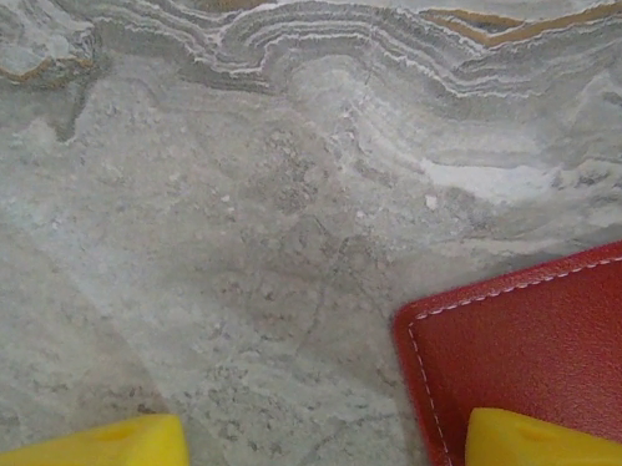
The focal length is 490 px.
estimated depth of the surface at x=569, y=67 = 10.4 cm
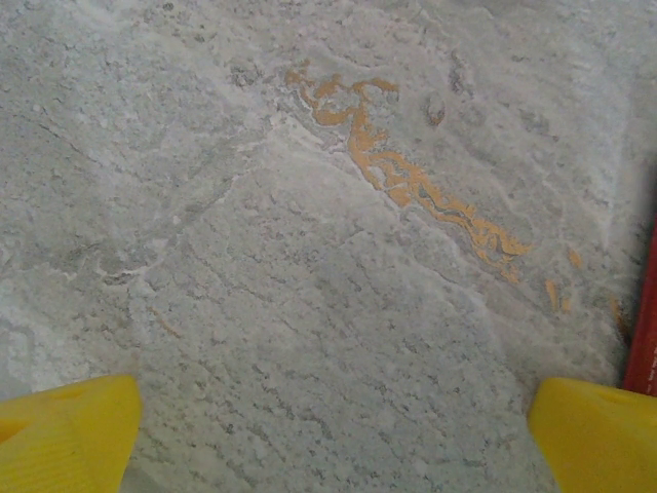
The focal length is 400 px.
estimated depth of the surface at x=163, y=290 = 9.9 cm
